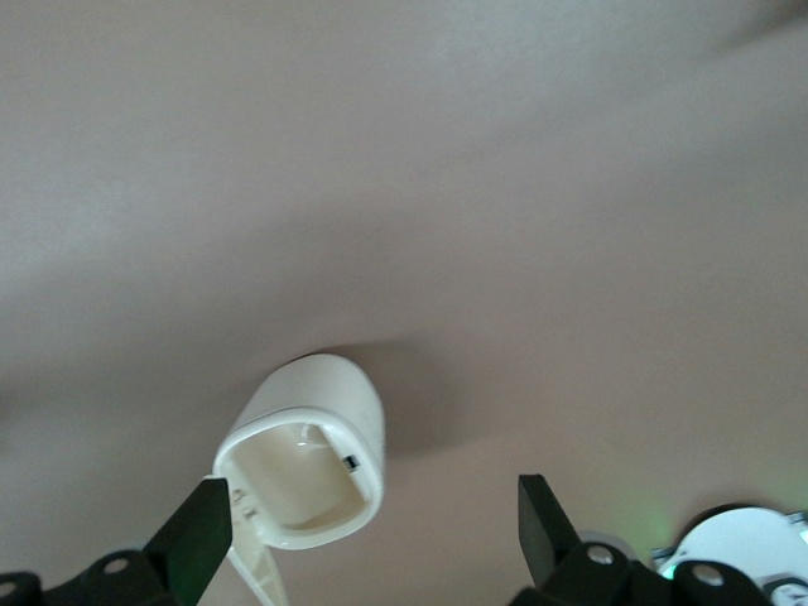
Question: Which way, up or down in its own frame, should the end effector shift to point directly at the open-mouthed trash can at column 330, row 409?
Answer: You'd move down.

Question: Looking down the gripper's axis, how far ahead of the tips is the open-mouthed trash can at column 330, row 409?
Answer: 9.2 inches more.

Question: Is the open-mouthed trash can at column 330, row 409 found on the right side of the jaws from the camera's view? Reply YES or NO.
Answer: NO

